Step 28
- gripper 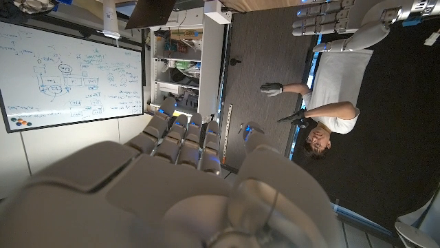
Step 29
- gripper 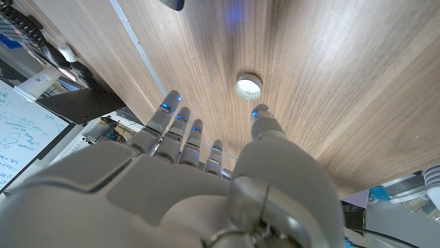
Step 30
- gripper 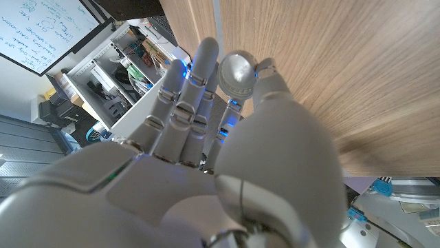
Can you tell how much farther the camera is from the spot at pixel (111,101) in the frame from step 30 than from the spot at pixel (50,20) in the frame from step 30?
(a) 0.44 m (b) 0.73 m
(a) 0.44 m
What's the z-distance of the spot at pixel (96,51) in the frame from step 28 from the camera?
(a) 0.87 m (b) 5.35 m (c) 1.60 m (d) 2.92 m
(c) 1.60 m
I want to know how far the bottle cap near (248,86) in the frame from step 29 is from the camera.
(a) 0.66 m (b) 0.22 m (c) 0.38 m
(b) 0.22 m
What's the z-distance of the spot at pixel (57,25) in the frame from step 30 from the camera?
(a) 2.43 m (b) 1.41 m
(b) 1.41 m
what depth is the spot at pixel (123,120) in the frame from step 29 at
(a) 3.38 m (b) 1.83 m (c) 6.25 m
(b) 1.83 m
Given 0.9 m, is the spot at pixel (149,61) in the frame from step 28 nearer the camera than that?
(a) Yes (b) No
(b) No
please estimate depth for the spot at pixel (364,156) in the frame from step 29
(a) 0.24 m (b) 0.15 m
(a) 0.24 m
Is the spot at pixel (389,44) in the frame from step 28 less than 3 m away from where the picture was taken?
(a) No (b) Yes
(b) Yes
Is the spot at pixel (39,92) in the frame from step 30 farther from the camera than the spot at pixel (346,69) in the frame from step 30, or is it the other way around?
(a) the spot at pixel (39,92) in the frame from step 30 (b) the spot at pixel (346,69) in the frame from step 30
(a) the spot at pixel (39,92) in the frame from step 30
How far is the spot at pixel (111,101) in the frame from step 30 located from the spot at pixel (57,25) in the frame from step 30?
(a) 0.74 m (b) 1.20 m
(a) 0.74 m
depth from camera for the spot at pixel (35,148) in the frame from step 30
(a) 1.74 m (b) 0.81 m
(a) 1.74 m
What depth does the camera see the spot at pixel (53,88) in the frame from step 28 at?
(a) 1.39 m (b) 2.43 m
(a) 1.39 m
